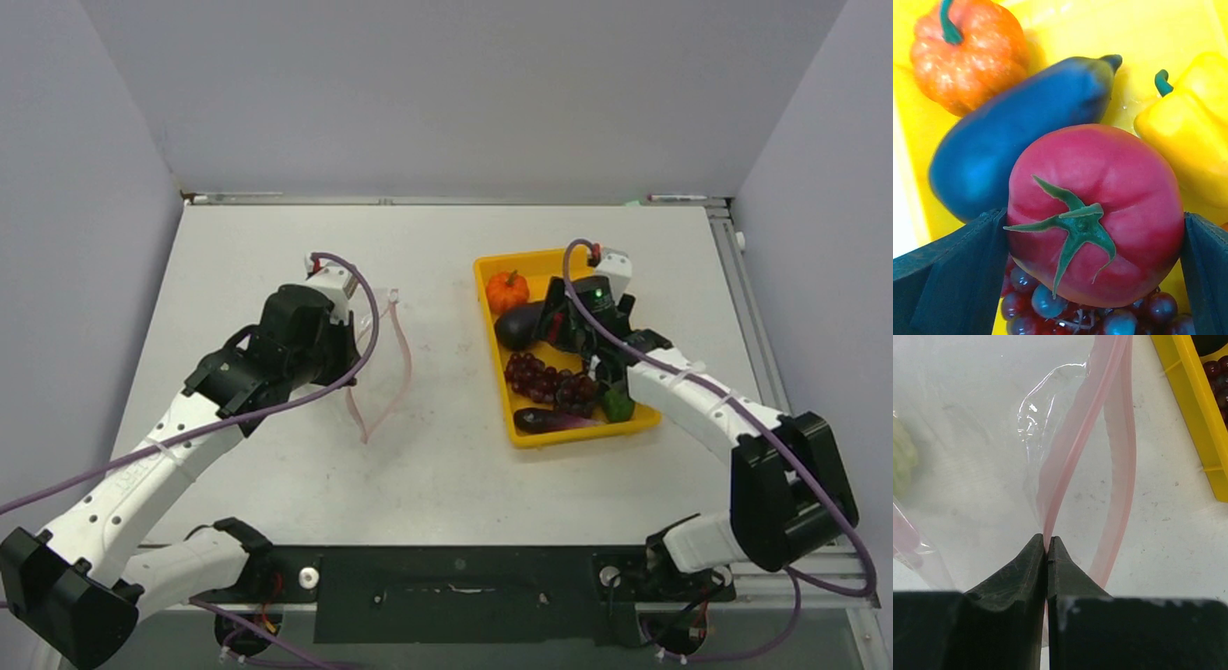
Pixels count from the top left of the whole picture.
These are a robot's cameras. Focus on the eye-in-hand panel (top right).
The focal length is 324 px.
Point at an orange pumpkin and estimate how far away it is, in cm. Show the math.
Position in the image: (970, 48)
Endpoints: (916, 82), (1017, 21)
Span in the image = √((1017 - 916)² + (82 - 21)²) = 118 px
Real span ≈ 8.1 cm
Distance from the camera = focal length × real span / span in the image = 324 × 8.1 / 118 = 22.2 cm
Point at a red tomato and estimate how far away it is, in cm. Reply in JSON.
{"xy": [1097, 198], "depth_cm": 12.0}
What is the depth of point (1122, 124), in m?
0.242
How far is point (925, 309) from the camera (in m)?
0.076
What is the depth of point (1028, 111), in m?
0.190
